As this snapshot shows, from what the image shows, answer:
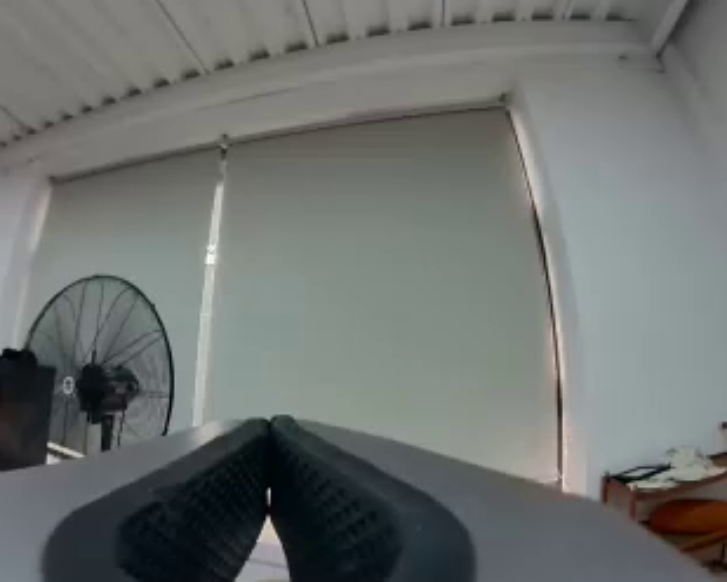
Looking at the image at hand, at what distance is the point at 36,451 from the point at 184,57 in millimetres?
2732

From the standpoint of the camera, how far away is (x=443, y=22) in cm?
185.6

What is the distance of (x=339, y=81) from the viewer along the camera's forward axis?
1.974 m

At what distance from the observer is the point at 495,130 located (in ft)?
6.797

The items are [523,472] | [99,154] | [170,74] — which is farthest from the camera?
[99,154]

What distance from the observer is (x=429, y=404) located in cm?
180.8

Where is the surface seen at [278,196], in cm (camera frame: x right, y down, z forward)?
(-50.9, -57.8, 209.4)

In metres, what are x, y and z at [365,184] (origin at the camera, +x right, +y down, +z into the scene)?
(0.028, -0.619, 2.063)

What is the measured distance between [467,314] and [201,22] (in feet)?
7.351

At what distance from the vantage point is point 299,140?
2162 mm

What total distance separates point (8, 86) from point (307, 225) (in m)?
2.632

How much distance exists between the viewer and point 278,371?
1.885m

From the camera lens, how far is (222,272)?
6.620 feet

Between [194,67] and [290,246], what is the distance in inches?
55.95

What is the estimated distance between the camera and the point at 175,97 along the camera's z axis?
197.9cm

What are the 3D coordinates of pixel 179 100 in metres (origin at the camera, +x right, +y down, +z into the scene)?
(-1.205, -1.298, 1.969)

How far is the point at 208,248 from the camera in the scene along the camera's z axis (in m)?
2.059

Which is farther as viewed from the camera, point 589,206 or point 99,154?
point 99,154

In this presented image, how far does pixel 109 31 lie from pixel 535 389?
3.155 metres

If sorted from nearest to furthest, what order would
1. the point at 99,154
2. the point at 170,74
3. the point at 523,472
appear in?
the point at 523,472 < the point at 170,74 < the point at 99,154

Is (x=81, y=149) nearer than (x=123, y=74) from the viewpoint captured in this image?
No

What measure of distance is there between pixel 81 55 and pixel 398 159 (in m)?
2.253

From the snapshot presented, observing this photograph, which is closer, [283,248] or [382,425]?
[382,425]
